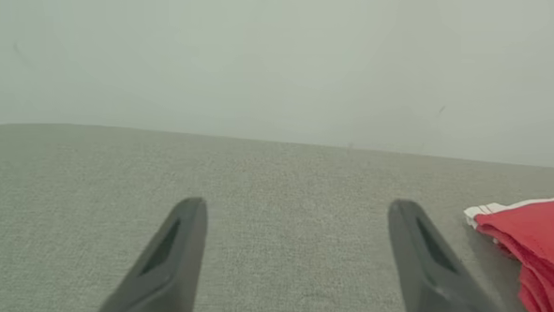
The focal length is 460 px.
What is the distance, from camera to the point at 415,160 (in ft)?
1.553

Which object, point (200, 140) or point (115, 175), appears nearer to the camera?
point (115, 175)

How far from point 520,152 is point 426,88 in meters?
0.192

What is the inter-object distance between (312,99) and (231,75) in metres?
0.122

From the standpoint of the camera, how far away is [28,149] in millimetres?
421

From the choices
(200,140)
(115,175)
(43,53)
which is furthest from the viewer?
(43,53)

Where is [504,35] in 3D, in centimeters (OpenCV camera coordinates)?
(31.7, -16.7, 63.7)

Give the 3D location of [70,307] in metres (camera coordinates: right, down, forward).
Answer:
(-0.115, 0.085, 0.247)

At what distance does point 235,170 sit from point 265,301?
165mm

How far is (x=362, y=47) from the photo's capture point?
2.114 feet

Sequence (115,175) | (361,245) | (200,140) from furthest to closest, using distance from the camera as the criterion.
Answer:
(200,140), (115,175), (361,245)

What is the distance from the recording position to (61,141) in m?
0.440

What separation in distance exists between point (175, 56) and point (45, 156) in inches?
11.19

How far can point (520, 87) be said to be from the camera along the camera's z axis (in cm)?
66.5

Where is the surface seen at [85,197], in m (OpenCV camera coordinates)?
(-0.146, 0.032, 0.347)

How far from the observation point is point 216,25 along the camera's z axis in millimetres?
632

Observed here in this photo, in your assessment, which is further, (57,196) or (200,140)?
(200,140)

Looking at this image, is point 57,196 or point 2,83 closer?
point 57,196

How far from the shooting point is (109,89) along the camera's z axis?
661mm

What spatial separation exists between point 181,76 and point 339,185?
13.82 inches

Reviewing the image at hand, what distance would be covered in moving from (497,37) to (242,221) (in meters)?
0.501

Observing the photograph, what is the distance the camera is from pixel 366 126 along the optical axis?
0.689 meters

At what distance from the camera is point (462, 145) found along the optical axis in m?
0.698
